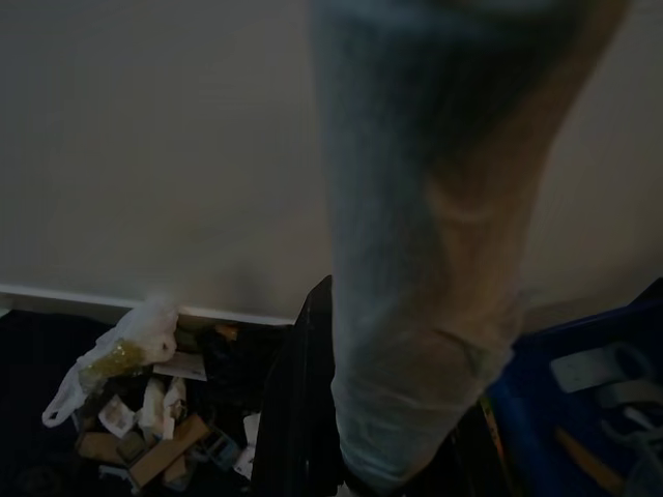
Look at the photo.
estimated depth of pixel (x=488, y=450) ... 63 mm
estimated depth of pixel (x=222, y=452) ... 702 mm
estimated depth of pixel (x=191, y=413) ... 721 mm
estimated depth of pixel (x=157, y=307) ... 761 mm
estimated depth of pixel (x=146, y=424) ... 678 mm
